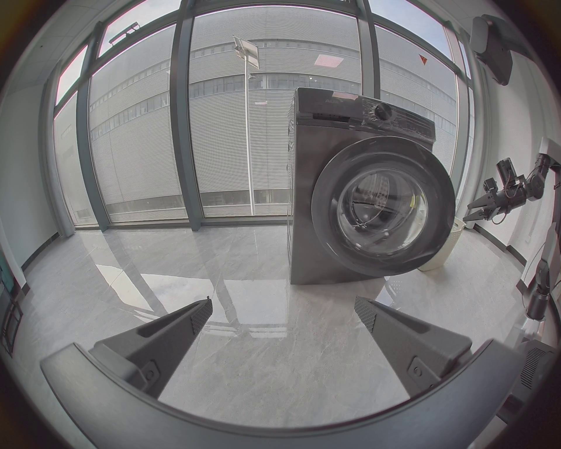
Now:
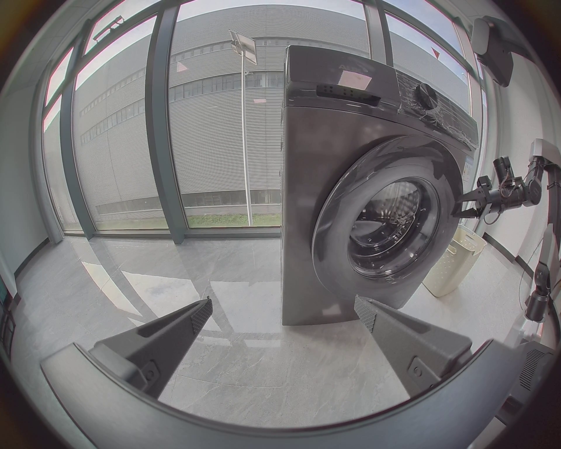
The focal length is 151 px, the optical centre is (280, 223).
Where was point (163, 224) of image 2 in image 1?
[182, 213]
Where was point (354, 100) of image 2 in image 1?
[335, 120]
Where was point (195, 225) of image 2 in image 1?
[210, 214]
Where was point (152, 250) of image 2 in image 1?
[170, 235]
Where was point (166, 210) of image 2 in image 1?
[186, 199]
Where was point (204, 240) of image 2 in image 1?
[219, 227]
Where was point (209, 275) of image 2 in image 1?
[227, 252]
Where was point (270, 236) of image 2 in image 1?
[278, 223]
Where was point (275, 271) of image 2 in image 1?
[282, 248]
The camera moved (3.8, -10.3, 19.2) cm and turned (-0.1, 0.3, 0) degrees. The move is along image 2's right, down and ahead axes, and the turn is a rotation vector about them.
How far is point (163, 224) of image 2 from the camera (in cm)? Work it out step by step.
Match in image 1: (182, 213)
Lens distortion: too large to triangulate
Depth by eye ≈ 112.7 cm
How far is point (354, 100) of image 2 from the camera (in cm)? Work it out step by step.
Match in image 1: (335, 120)
Lens distortion: too large to triangulate
Depth by eye ≈ 20.0 cm
